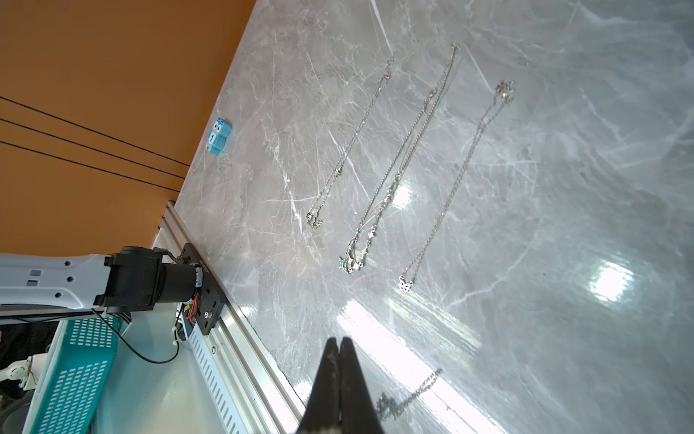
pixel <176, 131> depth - 62.4 centimeters
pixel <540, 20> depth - 21.0 centimeters
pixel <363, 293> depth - 25.4 centimeters
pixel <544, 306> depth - 16.9 centimeters
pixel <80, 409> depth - 59.2 centimeters
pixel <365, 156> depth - 29.2 centimeters
